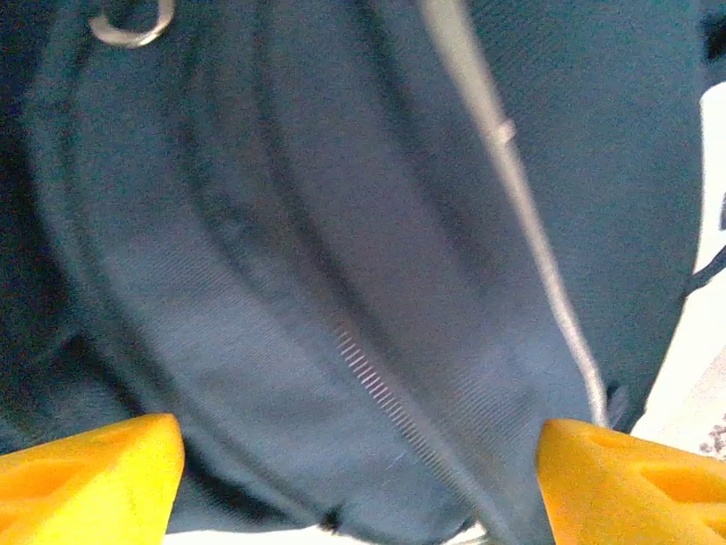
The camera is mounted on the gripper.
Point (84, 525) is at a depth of 6 cm.
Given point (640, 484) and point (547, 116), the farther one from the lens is point (547, 116).
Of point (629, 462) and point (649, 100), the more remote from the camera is point (649, 100).
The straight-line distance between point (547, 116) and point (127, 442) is 13 cm.
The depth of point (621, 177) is 15 cm.
